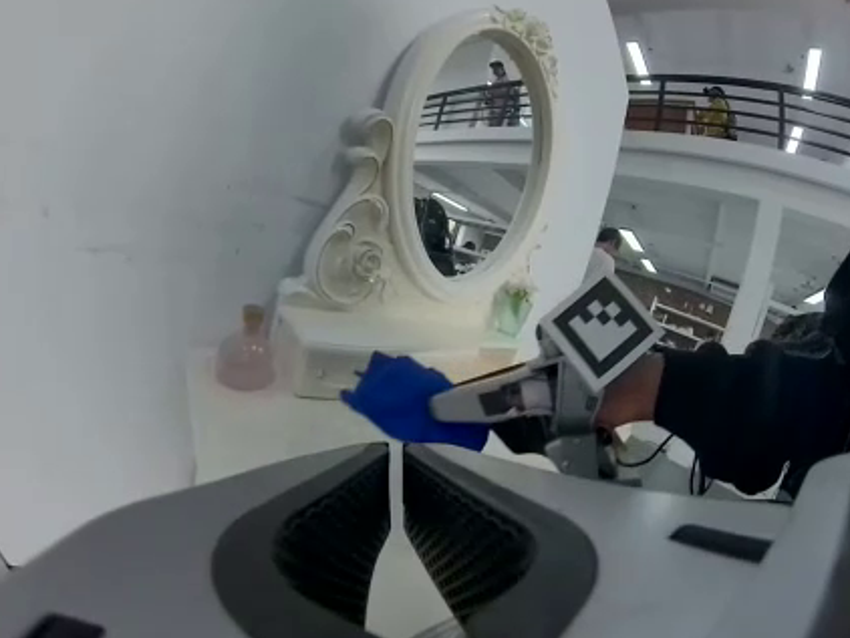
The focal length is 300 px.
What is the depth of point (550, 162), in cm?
74.5
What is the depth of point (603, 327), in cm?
18.6
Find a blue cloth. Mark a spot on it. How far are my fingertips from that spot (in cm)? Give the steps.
Where the fingertips would meet: at (426, 430), depth ≈ 11.0 cm
Blue cloth: at (393, 395), depth ≈ 27.3 cm
Ahead = object depth − fingertip depth = 27.3 − 11.0 = 16.3 cm
Right of the fingertips ≈ -1.9 cm
Down from the fingertips ≈ 4.4 cm
Total distance = √(ahead² + right² + down²) = √(16.3² + (-1.9)² + 4.4²) = 17.0 cm
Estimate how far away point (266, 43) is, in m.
0.34
